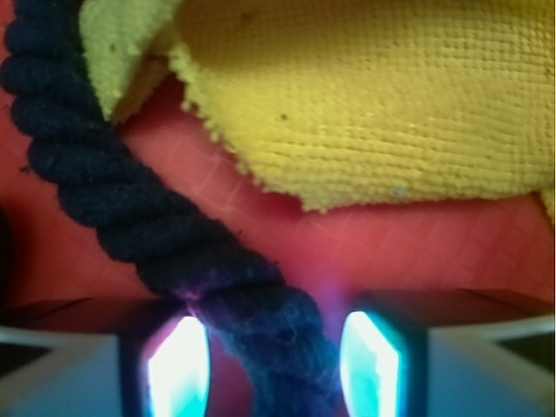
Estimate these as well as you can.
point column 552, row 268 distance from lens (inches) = 3
